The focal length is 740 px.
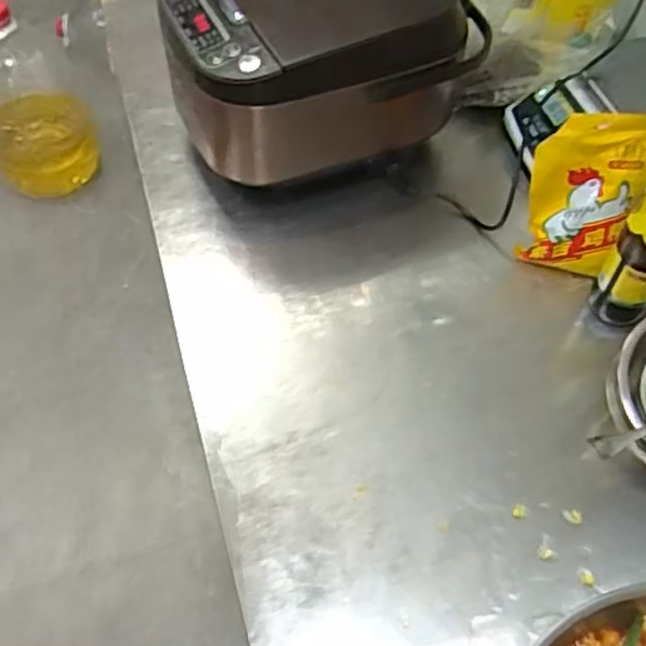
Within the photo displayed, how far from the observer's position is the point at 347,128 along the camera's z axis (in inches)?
34.56

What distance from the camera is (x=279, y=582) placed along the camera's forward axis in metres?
0.697

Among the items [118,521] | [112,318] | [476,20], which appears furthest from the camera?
[112,318]

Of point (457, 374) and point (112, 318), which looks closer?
point (457, 374)

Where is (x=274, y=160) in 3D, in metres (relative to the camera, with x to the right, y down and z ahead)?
(-0.057, -0.191, 0.886)

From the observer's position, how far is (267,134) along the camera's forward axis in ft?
2.803

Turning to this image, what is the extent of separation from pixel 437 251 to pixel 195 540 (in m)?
0.824

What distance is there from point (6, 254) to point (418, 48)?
142.1 centimetres

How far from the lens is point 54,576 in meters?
1.424

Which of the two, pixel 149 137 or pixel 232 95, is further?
pixel 149 137

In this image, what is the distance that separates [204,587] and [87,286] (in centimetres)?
80.5

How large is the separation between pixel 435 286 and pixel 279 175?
0.230 m

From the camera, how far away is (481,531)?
0.727 meters

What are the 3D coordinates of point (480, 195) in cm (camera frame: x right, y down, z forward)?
(24.2, -19.5, 113.6)

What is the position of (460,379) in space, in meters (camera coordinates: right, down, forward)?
(0.153, 0.064, 0.820)

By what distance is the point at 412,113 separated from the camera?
89.0 centimetres

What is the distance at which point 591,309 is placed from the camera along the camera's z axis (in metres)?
0.904

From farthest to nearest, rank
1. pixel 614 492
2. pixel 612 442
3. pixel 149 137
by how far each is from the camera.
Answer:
pixel 149 137 > pixel 614 492 > pixel 612 442

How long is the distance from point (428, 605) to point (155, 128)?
0.718m

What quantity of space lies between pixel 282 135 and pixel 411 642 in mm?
555

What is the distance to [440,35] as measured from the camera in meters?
0.826

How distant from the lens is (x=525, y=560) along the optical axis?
0.708 meters

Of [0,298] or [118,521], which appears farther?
[0,298]
